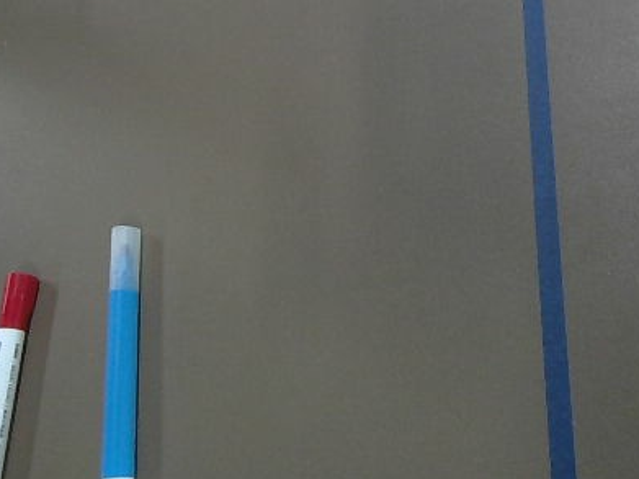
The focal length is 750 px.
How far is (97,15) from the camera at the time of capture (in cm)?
47.8

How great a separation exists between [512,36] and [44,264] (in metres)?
0.284

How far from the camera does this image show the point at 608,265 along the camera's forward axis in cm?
32.4

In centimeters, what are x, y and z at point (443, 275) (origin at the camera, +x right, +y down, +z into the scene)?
(5.8, 1.7, 34.9)

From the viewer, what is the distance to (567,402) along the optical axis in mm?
314

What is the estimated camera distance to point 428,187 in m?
0.365

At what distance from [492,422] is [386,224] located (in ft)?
0.342

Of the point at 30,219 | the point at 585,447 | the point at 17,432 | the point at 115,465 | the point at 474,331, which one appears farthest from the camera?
the point at 30,219

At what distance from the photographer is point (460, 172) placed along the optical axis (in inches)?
14.22

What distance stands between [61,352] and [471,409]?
0.221 meters

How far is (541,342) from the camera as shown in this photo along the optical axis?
32.5 centimetres

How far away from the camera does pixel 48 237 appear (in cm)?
43.9

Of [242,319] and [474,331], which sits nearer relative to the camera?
[474,331]

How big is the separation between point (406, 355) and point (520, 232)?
7.7cm

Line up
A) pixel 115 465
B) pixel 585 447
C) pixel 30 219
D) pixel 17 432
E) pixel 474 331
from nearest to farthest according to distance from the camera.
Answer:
pixel 585 447, pixel 474 331, pixel 115 465, pixel 17 432, pixel 30 219

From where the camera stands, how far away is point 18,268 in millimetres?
439

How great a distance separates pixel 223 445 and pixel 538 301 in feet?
0.531

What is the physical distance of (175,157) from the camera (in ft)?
1.390

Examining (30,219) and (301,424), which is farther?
(30,219)

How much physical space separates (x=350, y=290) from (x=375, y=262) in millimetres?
18

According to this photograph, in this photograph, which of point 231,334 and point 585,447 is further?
point 231,334

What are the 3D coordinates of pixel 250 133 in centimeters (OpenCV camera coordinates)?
(-3.7, -5.8, 41.1)

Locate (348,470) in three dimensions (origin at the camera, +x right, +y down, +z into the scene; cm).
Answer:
(1.3, 10.2, 33.9)
